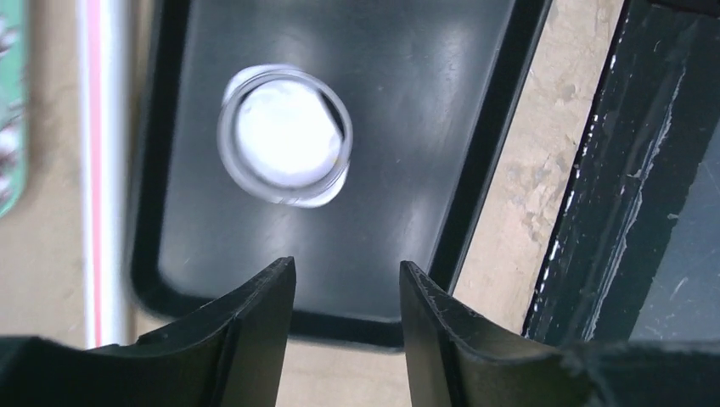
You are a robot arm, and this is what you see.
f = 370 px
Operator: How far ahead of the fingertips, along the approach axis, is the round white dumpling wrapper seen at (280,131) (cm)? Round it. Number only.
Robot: 13
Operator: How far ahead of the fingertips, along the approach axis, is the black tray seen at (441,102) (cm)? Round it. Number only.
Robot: 16
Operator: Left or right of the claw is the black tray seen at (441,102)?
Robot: right
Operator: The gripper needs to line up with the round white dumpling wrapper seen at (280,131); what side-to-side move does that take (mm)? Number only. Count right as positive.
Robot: -52
